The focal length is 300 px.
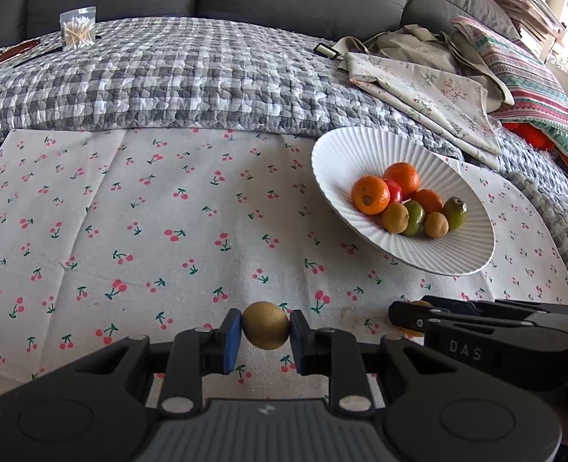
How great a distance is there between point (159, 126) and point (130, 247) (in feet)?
0.57

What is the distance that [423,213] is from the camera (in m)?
0.27

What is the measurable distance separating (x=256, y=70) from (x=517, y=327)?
1.293 ft

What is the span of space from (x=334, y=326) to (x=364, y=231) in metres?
0.08

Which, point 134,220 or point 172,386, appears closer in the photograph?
point 172,386

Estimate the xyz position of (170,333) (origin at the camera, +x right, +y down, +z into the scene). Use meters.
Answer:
(-0.076, 0.069, 0.183)

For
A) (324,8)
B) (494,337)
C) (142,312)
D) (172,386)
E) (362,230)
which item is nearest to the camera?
(172,386)

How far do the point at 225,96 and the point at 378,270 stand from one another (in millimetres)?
265

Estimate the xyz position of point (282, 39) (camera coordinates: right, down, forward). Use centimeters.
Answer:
(0.4, -44.2, 59.7)

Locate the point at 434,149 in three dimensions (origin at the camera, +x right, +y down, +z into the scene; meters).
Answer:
(0.223, -0.121, 0.395)

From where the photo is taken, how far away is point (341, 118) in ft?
1.21

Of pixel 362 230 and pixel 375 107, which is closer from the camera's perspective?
pixel 362 230

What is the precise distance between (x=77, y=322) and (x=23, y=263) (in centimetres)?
8.4

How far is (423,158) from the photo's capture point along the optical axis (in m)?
0.35

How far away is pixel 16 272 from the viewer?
0.17m

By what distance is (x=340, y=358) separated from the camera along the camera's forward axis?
0.274 feet

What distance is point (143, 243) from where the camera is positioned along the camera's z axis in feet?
0.74

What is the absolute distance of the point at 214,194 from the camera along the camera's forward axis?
0.909ft

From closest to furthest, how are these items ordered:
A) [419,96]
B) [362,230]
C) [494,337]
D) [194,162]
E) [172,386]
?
[172,386] < [494,337] < [362,230] < [194,162] < [419,96]

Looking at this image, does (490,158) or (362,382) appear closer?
(362,382)

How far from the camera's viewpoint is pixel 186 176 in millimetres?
281

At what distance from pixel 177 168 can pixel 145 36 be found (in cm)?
36.5

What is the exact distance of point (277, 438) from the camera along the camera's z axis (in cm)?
4.9
